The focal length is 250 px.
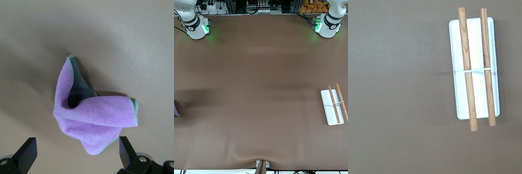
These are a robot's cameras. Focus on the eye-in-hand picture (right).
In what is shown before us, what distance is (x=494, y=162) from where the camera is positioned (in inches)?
24.23

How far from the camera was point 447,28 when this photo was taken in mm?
608

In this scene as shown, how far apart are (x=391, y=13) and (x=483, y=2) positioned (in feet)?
0.73

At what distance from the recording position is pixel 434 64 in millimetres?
619

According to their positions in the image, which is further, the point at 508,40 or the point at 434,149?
the point at 434,149

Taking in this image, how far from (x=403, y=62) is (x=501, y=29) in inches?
9.86

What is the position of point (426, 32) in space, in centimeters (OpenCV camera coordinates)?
(-1.8, -13.1, 61.5)

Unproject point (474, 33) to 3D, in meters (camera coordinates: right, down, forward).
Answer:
(0.094, -0.127, 0.593)

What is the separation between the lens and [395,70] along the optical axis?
2.079 feet

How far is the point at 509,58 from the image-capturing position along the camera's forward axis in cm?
59.1

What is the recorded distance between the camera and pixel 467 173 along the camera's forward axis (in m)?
0.63

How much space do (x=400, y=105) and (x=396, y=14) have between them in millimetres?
220

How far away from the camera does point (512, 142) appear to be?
60.5 centimetres

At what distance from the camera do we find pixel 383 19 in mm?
628

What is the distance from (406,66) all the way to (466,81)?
0.651ft

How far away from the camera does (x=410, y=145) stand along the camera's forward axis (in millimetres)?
644

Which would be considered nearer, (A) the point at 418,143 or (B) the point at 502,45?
(B) the point at 502,45

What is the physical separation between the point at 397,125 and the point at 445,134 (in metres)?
0.12

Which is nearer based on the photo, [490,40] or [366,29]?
[490,40]

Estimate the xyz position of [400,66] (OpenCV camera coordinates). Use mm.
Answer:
(-80, -49, 631)

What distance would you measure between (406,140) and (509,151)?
0.26 meters
